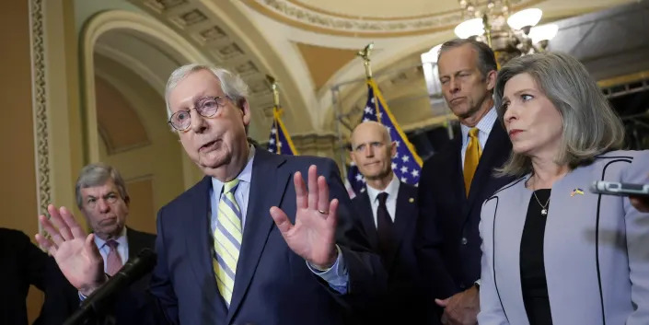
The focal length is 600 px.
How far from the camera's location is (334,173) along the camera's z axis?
59.4 inches

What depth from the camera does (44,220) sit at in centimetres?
151

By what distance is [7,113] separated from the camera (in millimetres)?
3762

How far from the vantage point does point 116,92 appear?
27.0 feet

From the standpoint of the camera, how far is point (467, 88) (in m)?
2.21

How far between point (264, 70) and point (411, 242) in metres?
6.06

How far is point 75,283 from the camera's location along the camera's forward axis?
1492 millimetres

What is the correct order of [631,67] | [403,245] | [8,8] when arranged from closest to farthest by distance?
[403,245]
[8,8]
[631,67]

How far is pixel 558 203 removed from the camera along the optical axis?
140cm

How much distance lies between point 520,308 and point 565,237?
0.21 metres

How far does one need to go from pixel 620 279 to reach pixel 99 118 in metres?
8.41

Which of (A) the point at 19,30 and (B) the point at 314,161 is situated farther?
(A) the point at 19,30

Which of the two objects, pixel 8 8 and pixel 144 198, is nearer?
pixel 8 8

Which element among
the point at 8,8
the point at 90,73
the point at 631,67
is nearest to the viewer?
the point at 8,8

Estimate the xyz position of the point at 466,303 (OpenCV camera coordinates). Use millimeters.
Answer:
(447, 444, 1876)

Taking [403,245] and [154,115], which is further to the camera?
[154,115]

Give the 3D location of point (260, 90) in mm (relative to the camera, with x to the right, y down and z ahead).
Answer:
(-916, -1035, 8586)

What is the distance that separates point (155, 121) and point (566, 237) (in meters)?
7.78

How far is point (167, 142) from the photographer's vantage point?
8.48 m

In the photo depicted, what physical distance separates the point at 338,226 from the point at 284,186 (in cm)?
17

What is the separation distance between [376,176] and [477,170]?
1.04 metres

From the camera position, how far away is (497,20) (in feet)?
20.6

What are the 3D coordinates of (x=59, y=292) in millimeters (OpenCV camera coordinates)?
(-995, 487, 2234)
